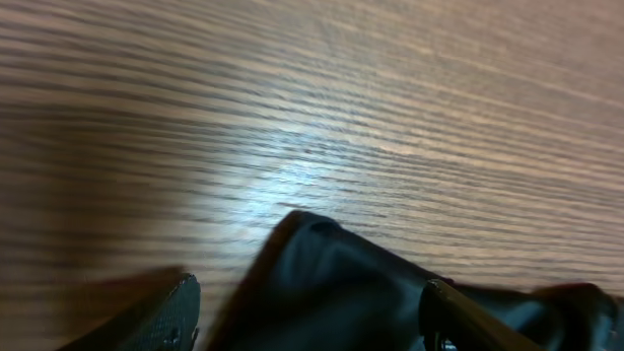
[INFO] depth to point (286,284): 10.9 centimeters.
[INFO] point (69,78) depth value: 9.0 centimeters.
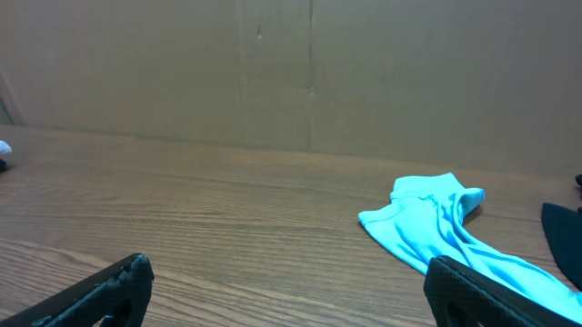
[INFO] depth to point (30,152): 65.1 centimeters.
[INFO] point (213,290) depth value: 31.4 centimeters.
